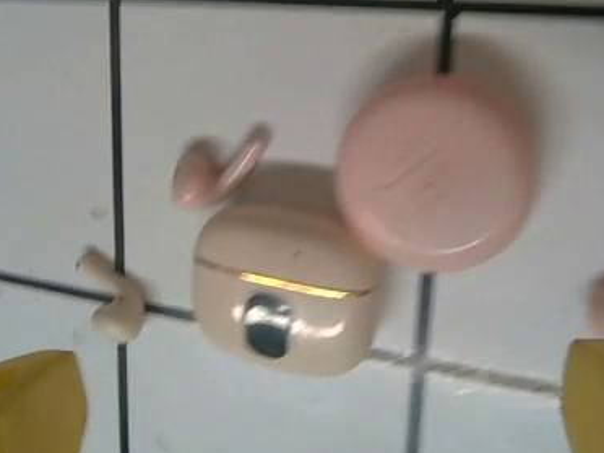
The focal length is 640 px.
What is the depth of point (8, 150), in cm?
21.7
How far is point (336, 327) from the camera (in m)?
0.17
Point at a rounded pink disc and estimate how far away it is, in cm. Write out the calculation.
Pixel: (434, 169)
Edge pixels: (336, 173), (533, 173)
Span in the image = 533 - 336 = 197 px
Real span ≈ 4.7 cm
Depth = focal length · real span / span in the image = 640 · 4.7 / 197 = 15.3 cm
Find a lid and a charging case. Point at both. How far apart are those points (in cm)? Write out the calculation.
Lid: at (280, 242), depth ≈ 17.3 cm
Charging case: at (286, 297), depth ≈ 17.0 cm
Offset in the image plane ≈ 1.4 cm
Depth offset = 17.3 - 17.0 = 0.3 cm
Distance = √(offset in the image plane² + depth offset²) = √(1.4² + 0.3²) = 1.4 cm
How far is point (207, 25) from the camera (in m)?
0.18
